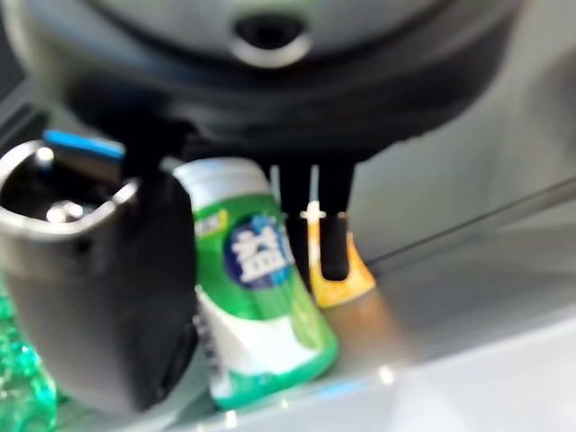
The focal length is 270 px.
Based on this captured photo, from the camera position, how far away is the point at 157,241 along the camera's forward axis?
0.068m

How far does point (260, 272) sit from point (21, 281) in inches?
2.49

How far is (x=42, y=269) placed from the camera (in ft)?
0.197

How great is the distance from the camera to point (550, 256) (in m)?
0.126

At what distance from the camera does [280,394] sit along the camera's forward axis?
0.309 feet

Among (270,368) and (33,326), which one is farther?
(270,368)

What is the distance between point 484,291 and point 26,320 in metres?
0.156

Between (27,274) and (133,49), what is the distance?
54 mm

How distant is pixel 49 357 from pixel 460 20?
0.398 feet

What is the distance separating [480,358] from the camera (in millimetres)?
70

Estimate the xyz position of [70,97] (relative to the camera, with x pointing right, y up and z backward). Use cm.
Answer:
(-4.9, 2.9, -6.1)

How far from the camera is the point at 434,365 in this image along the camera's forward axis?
0.075 meters

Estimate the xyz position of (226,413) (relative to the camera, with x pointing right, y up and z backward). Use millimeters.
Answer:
(-22, -67, -97)

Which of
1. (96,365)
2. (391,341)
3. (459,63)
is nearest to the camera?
(459,63)

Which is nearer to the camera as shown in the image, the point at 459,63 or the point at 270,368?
the point at 459,63

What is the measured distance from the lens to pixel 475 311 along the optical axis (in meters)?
0.096

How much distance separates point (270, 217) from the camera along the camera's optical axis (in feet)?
0.340

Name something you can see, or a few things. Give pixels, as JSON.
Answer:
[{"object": "bottle", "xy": [256, 288]}, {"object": "yellow-orange container", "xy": [346, 292]}]
